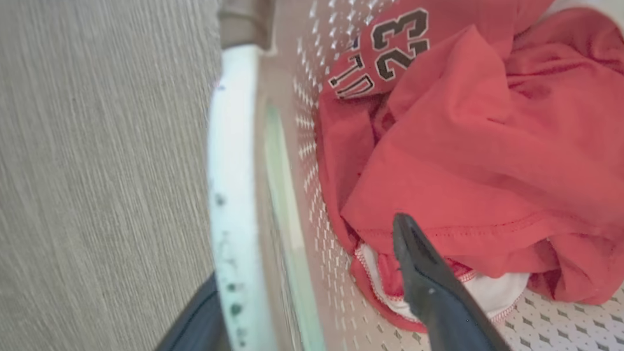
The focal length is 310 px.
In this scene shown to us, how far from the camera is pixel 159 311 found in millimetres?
243

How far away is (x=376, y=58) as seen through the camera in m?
0.164

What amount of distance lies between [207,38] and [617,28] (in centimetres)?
24.8

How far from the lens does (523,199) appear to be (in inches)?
6.19

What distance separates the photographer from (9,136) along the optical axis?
0.738 feet

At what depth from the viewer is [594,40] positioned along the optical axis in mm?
159

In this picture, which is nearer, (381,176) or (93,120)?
(381,176)

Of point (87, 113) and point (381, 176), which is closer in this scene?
point (381, 176)

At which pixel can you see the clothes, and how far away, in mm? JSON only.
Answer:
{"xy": [507, 155], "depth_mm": 139}

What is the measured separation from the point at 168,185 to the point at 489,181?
20.8cm

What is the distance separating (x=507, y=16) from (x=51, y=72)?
279 millimetres

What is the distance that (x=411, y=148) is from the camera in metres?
0.153

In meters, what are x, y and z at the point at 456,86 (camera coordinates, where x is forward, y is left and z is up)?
(0.132, -0.063, 0.039)

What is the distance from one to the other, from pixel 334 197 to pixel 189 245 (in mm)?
123

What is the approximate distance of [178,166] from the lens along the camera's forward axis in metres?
0.227

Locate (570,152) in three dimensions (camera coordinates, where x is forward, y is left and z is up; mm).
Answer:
(142, -129, 12)

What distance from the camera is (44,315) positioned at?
247 mm

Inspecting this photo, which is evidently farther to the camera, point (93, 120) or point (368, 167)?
point (93, 120)
